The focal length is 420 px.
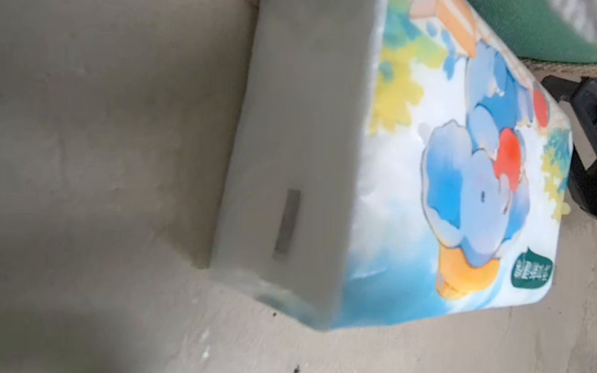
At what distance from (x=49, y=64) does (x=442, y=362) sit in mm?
196

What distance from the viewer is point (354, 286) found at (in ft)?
0.31

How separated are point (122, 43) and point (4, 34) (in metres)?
0.02

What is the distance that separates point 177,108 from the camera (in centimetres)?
12.1

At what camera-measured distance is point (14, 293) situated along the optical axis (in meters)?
0.10

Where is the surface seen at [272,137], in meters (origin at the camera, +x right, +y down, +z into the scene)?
(-0.006, -0.012, 0.115)

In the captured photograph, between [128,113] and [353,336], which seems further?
[353,336]

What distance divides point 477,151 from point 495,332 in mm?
173

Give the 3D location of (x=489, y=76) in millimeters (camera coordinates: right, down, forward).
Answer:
(59, -32, 120)

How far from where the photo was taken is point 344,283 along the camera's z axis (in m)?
0.09

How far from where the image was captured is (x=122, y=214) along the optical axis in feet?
0.38

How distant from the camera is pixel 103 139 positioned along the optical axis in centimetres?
11.1

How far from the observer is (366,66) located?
3.72 inches

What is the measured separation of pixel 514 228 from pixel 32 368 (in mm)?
135

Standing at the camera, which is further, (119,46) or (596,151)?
(596,151)

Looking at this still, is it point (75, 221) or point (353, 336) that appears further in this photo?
point (353, 336)

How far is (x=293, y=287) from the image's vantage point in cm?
10.1

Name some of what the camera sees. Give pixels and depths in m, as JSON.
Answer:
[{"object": "white elephant-print pack", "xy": [453, 174], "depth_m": 0.109}]
